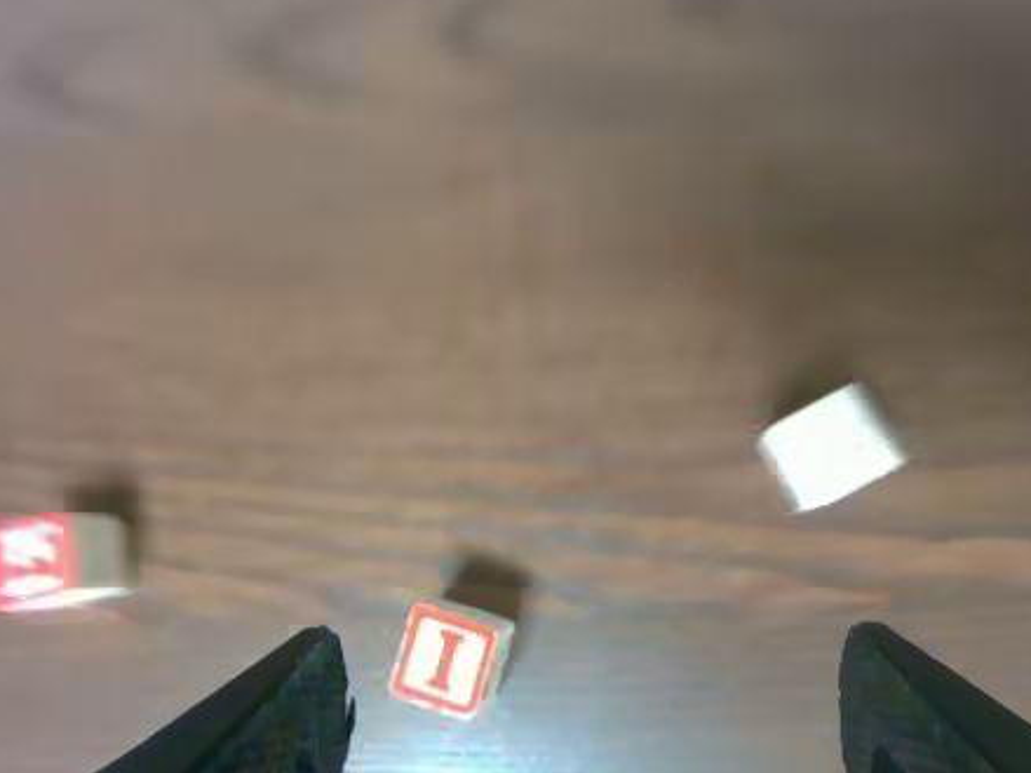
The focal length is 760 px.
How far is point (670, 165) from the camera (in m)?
0.304
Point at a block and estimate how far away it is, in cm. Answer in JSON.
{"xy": [55, 553], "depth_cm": 27.0}
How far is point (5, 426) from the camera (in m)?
0.318
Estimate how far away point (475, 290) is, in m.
0.303
